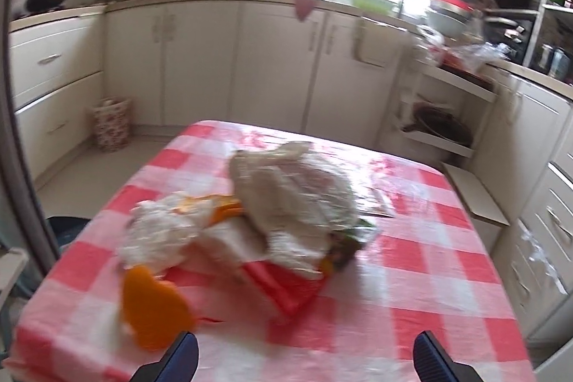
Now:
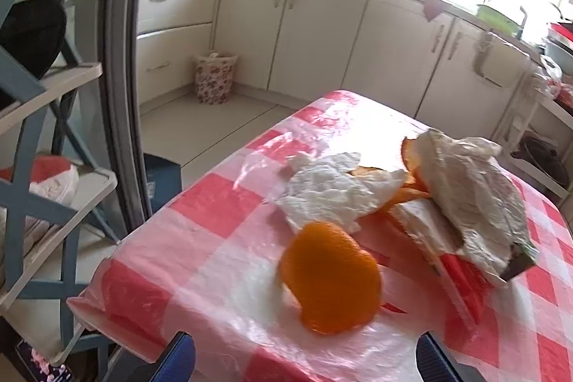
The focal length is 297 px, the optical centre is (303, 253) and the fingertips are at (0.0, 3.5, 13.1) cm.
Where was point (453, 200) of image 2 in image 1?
[263, 210]
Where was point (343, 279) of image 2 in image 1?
[154, 307]
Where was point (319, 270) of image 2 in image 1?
[137, 304]
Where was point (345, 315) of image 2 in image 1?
[166, 333]
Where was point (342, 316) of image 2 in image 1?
[164, 335]
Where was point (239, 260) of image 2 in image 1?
[95, 306]
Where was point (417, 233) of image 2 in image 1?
[218, 252]
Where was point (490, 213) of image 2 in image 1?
[299, 212]
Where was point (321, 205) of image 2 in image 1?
[149, 248]
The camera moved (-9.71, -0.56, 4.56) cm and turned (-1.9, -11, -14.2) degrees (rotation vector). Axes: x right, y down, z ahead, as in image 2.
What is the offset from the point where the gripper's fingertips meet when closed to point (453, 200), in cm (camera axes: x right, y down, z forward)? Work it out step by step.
Same point in image 1: (263, 210)
Lens distortion: too large to triangulate
Depth by eye ≈ 21.7 cm
Right of the camera ≈ 12.1 cm
Down from the camera ≈ -4.3 cm
Offset = (right, down, depth) - fingertips = (12.1, -4.3, 21.7) - (0.0, 3.5, 13.1) = (12.1, -7.8, 8.6) cm
Is that point where the fingertips would close? no
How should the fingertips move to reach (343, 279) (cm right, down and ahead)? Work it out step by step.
Same point in image 1: (154, 307)
Lens distortion: too large to triangulate
Depth by eye ≈ 16.4 cm
Right of the camera = (x - centre x) × depth / focal length = (343 - 303) × 16.4 / 297 = 2.2 cm
Down from the camera = (y - centre y) × depth / focal length = (279 - 253) × 16.4 / 297 = 1.4 cm
Offset = (right, down, depth) - fingertips = (2.2, 1.4, 16.4) - (0.0, 3.5, 13.1) = (2.2, -2.1, 3.3) cm
Is that point where the fingertips would close? no
